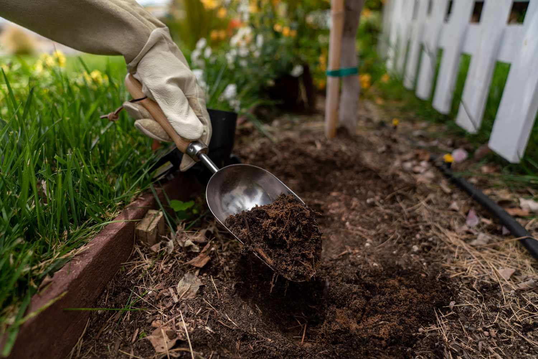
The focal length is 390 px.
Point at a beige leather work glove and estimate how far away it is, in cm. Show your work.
Position in the image: (169, 93)
Edges: (150, 35), (193, 163)
Apparent size = sqrt((193 - 150)**2 + (163 - 35)**2) = 135 px
Real size ~ 15.3 cm
Depth = focal length * real size / apparent size = 390 * 15.3 / 135 = 44.2 cm
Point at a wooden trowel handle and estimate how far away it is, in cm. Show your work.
Position in the image: (155, 112)
Edges: (126, 77), (186, 150)
Apparent size = sqrt((186 - 126)**2 + (150 - 77)**2) = 94 px
Real size ~ 10.8 cm
Depth = focal length * real size / apparent size = 390 * 10.8 / 94 = 44.8 cm
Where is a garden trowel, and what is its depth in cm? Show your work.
Position in the image: (225, 179)
Edges: (125, 84), (287, 278)
Apparent size = sqrt((287 - 125)**2 + (278 - 84)**2) = 253 px
Real size ~ 29.4 cm
Depth = focal length * real size / apparent size = 390 * 29.4 / 253 = 45.3 cm
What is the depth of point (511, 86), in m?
0.55
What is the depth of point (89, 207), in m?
0.40
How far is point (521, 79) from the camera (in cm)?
53.2
